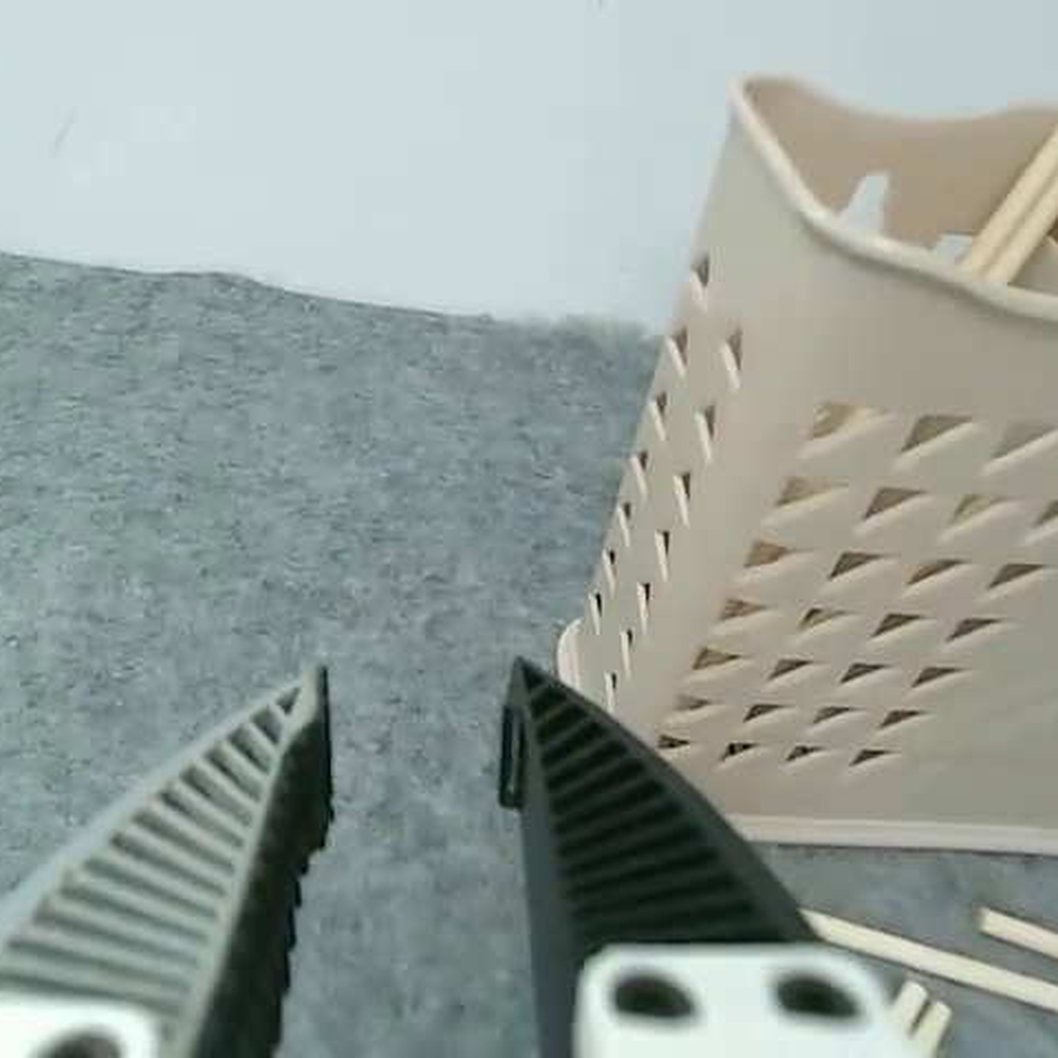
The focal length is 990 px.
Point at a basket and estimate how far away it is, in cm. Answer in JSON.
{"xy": [884, 549], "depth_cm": 19.5}
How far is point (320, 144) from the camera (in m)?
0.414
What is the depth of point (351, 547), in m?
0.310
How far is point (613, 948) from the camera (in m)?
0.082
